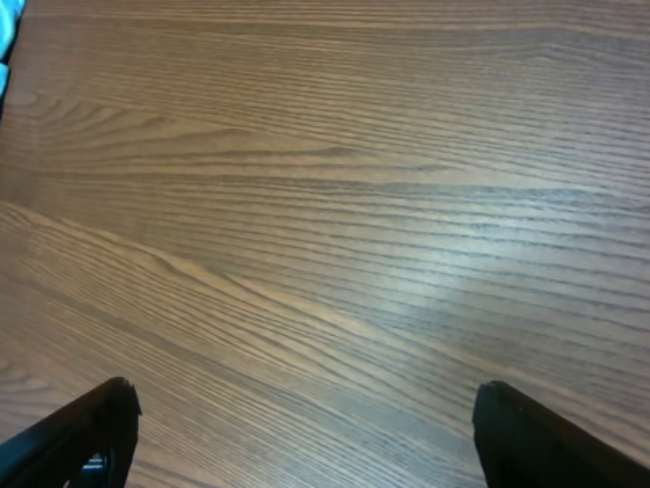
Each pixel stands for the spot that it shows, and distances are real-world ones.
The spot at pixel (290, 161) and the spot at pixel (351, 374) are 0.170 metres apart.
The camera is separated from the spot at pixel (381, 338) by 0.316 metres.
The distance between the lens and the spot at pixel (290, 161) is 0.352 metres.
